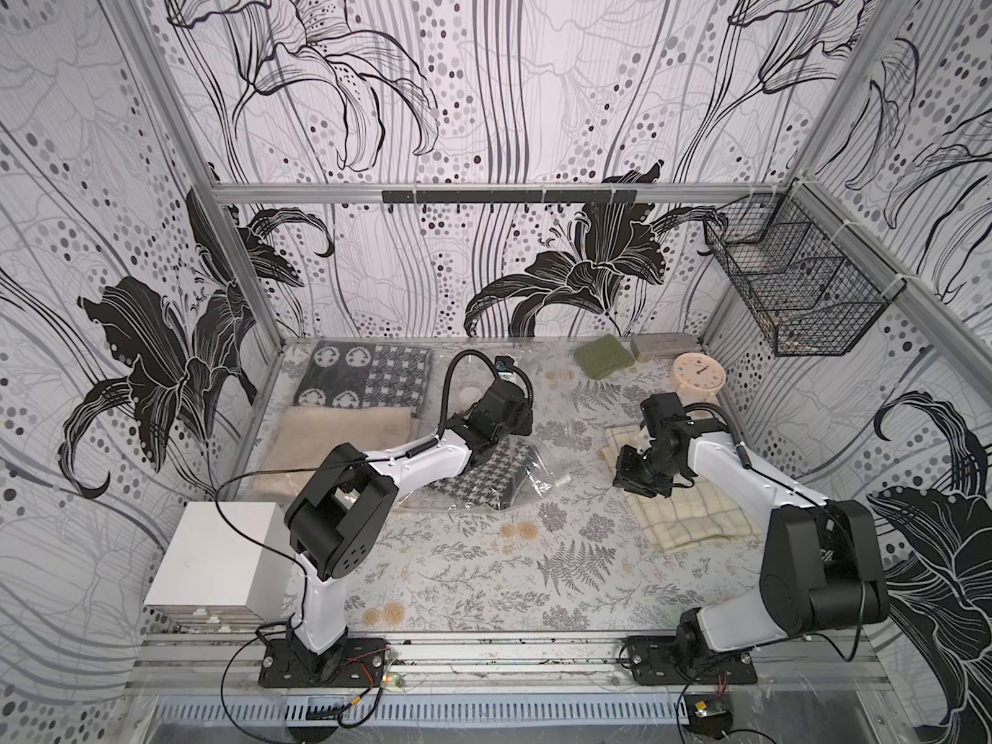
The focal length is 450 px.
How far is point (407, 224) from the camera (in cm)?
101.3
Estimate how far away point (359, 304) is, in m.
1.181
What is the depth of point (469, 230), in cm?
102.8
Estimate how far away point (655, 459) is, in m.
0.751
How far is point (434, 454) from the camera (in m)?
0.610
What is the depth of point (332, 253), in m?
1.073
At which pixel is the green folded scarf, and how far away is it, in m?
(599, 357), 1.149 m
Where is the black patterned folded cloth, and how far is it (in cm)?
(333, 374), 113.4 cm
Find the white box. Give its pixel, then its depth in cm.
(239, 562), 72.4 cm
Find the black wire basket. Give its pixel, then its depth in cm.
(798, 276), 90.2 cm
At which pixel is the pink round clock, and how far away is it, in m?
(696, 371), 1.128 m
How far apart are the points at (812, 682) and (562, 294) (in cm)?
89.5
